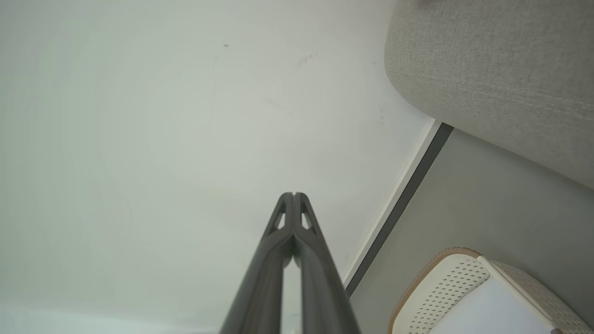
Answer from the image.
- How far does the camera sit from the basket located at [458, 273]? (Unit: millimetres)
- 420 millimetres
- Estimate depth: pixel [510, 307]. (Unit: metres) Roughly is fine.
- 0.36 metres
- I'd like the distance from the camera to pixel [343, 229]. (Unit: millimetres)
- 736 millimetres
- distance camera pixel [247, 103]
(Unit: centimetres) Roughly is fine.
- 52 centimetres
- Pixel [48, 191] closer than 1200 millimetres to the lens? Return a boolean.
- True
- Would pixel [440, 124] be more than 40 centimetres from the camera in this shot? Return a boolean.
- True
